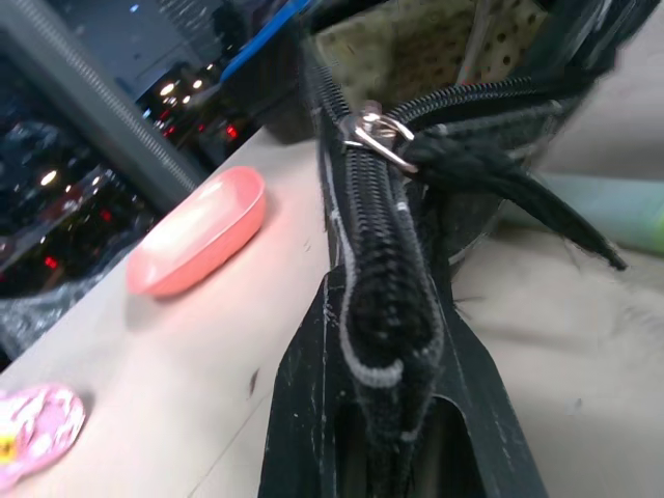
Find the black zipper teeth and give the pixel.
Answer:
(378,258)

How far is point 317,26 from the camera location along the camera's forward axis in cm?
12.9

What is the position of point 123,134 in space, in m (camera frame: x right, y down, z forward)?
(-0.362, -0.208, 0.712)

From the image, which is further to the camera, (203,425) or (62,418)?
(62,418)

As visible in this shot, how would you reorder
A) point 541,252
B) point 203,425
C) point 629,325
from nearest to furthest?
1. point 629,325
2. point 541,252
3. point 203,425

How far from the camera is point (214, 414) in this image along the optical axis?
22.0 cm

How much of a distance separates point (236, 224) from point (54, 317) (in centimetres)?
65.5

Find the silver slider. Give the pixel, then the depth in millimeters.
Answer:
(374, 130), 73 millimeters

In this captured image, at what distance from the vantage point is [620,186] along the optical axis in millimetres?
168

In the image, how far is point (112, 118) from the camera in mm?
693

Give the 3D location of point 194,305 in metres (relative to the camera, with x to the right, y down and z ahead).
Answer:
(-0.110, 0.044, 0.332)

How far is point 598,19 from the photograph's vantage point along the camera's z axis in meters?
0.080

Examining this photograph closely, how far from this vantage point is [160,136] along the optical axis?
74.0 centimetres

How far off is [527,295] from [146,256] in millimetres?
349

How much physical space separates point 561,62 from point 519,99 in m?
0.016

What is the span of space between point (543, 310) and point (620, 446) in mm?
53

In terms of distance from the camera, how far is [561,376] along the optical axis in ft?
0.437

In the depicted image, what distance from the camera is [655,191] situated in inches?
6.16

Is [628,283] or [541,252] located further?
[541,252]
